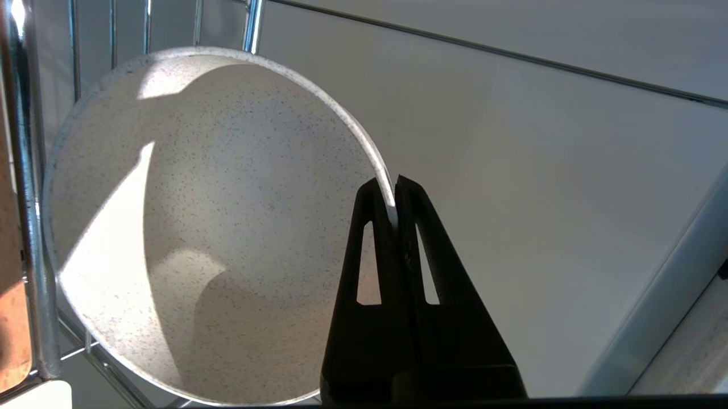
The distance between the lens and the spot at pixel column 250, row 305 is 17.3 cm.
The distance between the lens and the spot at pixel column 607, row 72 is 17.2 cm.
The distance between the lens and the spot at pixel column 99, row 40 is 38.8 cm.
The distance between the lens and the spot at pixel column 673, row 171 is 16.8 cm.
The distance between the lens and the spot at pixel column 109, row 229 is 15.9 cm.
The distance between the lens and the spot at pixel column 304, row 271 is 16.9 cm.
